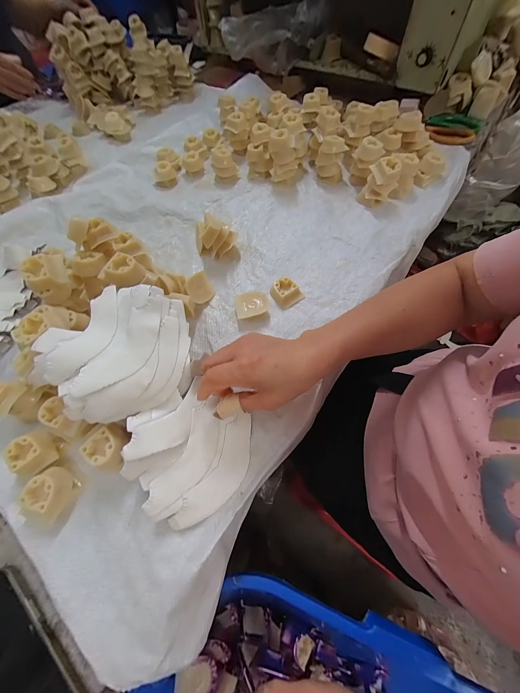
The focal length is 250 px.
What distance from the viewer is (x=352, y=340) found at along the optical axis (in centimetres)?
24.6

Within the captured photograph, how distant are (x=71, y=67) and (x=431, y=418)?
1.072m

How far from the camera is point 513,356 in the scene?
197mm

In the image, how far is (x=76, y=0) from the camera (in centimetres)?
79.4

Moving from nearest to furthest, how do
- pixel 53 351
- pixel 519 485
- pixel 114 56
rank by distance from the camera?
pixel 519 485, pixel 53 351, pixel 114 56

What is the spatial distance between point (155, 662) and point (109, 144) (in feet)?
2.952

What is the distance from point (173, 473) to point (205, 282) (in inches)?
9.80

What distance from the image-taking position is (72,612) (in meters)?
0.220

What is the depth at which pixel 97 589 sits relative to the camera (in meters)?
0.226

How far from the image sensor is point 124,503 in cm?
26.0

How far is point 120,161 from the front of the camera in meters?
0.548

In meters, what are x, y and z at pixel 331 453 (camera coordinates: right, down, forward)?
(0.113, 0.170, 0.400)

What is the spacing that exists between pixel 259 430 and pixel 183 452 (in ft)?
0.270

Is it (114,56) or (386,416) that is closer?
(386,416)

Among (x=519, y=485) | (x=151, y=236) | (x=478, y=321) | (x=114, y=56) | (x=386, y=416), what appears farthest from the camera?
(x=114, y=56)

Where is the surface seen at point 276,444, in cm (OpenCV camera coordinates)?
(1.8, 11.1, 28.4)

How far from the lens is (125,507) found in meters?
0.258

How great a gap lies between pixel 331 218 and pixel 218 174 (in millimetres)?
238

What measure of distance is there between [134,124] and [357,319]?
0.779 meters

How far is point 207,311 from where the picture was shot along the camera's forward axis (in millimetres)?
362

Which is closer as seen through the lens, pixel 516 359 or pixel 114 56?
pixel 516 359

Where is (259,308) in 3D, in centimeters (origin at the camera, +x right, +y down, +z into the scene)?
(-0.1, -5.2, 34.6)
